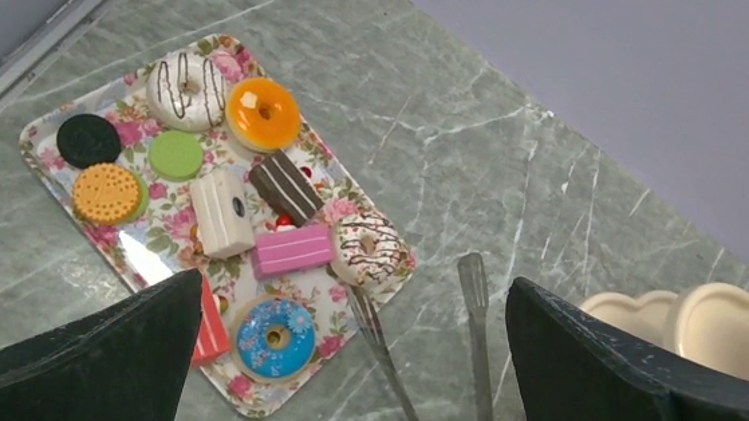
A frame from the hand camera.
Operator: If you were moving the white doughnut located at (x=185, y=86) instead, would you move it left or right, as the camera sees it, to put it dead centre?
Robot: Right
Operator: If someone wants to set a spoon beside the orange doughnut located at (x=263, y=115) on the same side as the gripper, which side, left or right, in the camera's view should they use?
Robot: Right
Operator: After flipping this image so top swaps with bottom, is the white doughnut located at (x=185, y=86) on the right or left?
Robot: Left
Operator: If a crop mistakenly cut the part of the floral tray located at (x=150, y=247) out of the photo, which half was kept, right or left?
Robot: Right
